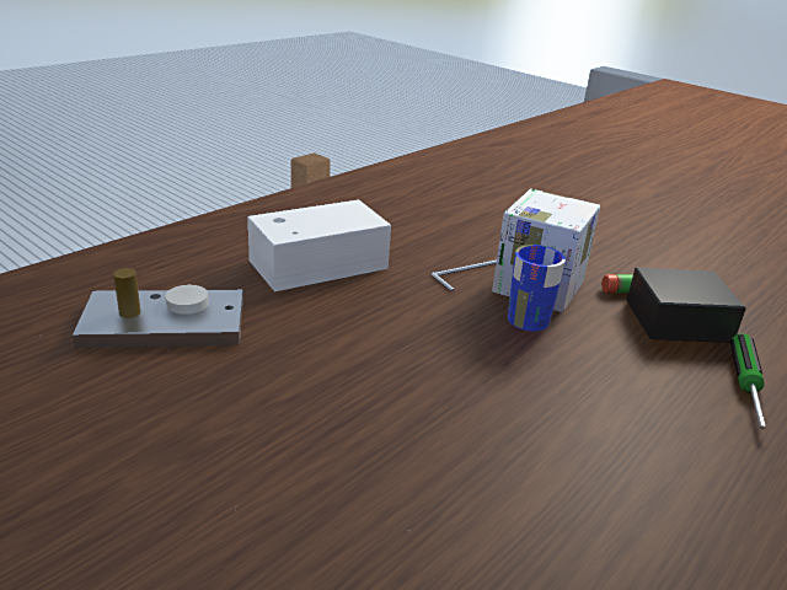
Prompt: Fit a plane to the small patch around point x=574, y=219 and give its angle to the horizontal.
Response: 0 degrees.

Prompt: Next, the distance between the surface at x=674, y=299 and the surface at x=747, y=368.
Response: 7.3 centimeters.

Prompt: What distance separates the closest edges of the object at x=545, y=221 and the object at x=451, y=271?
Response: 0.6 centimeters.

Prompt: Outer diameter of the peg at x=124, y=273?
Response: 1.5 centimeters.

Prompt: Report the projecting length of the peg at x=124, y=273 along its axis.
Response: 3.3 centimeters.

